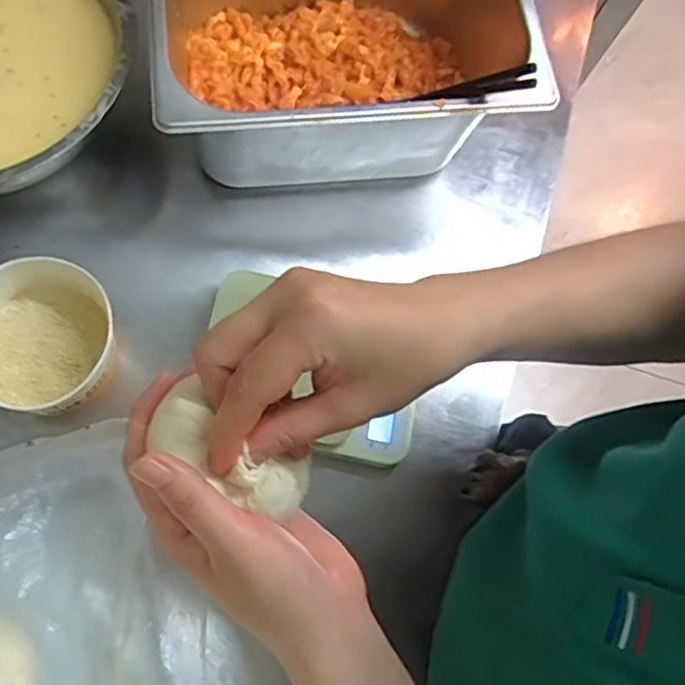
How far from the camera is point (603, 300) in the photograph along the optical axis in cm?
34.5

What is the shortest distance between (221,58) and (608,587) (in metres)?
0.60

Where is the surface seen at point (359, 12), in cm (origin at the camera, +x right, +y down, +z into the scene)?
(1.4, -35.2, 68.6)

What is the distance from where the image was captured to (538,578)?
0.993 feet

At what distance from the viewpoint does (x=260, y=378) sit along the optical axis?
24.4 cm

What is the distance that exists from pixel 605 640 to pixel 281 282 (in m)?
0.18

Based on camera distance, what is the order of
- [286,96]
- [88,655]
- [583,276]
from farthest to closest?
1. [286,96]
2. [88,655]
3. [583,276]

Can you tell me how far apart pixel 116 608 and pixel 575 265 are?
393 millimetres

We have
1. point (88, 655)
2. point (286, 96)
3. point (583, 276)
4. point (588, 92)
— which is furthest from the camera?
point (588, 92)

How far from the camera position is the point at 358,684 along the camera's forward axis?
0.27 m

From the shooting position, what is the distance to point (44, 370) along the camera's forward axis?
0.52 metres

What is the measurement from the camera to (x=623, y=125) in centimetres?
172.5

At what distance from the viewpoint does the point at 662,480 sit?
0.28 meters

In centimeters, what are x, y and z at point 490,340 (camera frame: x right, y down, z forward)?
(6.5, -0.1, 30.2)

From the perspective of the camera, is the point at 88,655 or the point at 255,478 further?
the point at 88,655

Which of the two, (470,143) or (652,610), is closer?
(652,610)

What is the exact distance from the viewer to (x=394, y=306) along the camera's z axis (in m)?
0.27

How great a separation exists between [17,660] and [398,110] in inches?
20.35

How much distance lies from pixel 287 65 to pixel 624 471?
1.703 feet

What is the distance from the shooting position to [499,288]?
31.9 centimetres

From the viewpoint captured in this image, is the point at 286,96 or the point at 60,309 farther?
the point at 286,96

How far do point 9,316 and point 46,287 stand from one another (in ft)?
0.14

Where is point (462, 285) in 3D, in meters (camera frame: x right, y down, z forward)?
(0.054, -0.027, 0.310)
